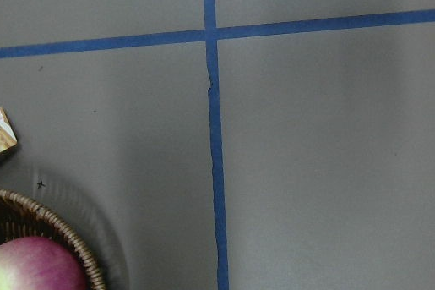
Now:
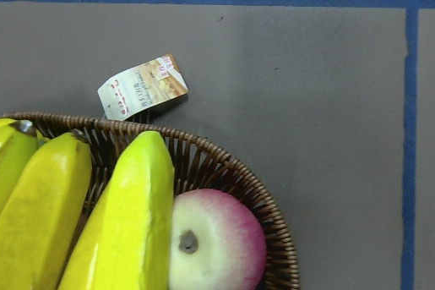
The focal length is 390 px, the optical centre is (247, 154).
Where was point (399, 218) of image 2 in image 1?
[214, 238]
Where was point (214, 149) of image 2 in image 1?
[25, 201]
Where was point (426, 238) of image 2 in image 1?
[239, 253]
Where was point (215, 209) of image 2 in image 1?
[11, 263]
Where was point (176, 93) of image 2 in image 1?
[6, 145]
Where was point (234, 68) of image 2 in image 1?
[58, 114]
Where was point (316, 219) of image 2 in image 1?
[143, 245]
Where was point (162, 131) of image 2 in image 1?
out of view
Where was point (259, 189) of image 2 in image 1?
[68, 233]
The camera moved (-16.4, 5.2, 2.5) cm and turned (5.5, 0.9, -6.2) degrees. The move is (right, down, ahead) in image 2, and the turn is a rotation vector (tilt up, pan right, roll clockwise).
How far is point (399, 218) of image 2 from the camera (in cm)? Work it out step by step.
Same point in image 1: (214, 238)
Lens distortion: small
Without the rotation = (214, 238) rotated by (-5.5, -0.9, 6.2) degrees = (196, 274)
Disparity in x = 196 - 399 = -203 px
Pixels from centre = 196 - 247 = -51 px
Depth = (focal length * move right - pixels from centre * move ahead) / disparity = (390 * (-16.4) - (-51) * 2.5) / (-203) = (-6396 - (-127.5)) / (-203) = -6268.5 / (-203) = 30.9 cm
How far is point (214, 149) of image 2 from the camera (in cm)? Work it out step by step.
Same point in image 1: (25, 201)
Lens distortion: small
Without the rotation = (25, 201) rotated by (-5.5, -0.9, 6.2) degrees = (8, 215)
Disparity in x = 8 - 214 = -206 px
Pixels from centre = 8 - 247 = -239 px
Depth = (focal length * move right - pixels from centre * move ahead) / disparity = (390 * (-16.4) - (-239) * 2.5) / (-206) = (-6396 - (-597.5)) / (-206) = -5798.5 / (-206) = 28.1 cm
